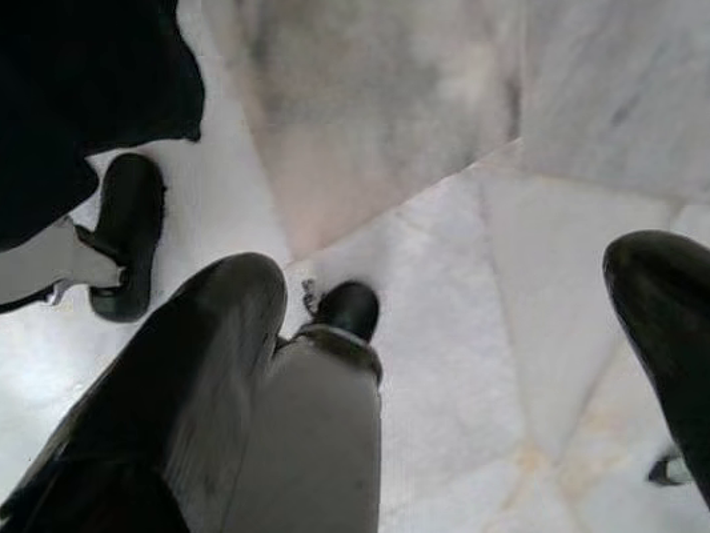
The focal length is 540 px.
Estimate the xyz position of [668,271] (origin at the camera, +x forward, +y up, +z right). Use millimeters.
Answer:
(82, -1, 49)

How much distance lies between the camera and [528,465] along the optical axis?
65.0 cm

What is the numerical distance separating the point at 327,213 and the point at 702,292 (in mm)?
548

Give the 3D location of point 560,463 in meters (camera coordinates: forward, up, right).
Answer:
(0.648, -0.239, 0.250)

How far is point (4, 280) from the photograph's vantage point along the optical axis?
41.0 cm

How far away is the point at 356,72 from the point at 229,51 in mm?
141

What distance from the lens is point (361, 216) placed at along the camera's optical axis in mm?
611

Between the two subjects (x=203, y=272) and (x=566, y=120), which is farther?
(x=566, y=120)

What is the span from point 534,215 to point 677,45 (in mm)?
238

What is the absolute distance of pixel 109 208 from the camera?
0.607 m

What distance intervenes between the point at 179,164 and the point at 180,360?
0.584 metres

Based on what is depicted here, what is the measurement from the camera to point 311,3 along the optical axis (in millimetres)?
584

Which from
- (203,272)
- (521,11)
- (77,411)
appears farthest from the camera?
(521,11)

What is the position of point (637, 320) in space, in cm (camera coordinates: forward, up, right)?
(8.9, -0.9, 4.8)

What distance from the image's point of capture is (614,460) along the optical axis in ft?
2.119

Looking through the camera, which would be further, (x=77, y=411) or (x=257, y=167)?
(x=257, y=167)

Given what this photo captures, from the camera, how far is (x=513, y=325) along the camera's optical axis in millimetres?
620

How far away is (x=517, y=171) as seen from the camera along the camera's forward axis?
1.963 feet

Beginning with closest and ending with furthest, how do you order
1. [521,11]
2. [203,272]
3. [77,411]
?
[77,411]
[203,272]
[521,11]

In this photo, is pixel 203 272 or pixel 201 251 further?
pixel 201 251

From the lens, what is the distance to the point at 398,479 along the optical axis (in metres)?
0.656

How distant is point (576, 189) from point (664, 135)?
0.113 meters

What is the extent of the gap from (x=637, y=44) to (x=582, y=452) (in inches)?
18.68
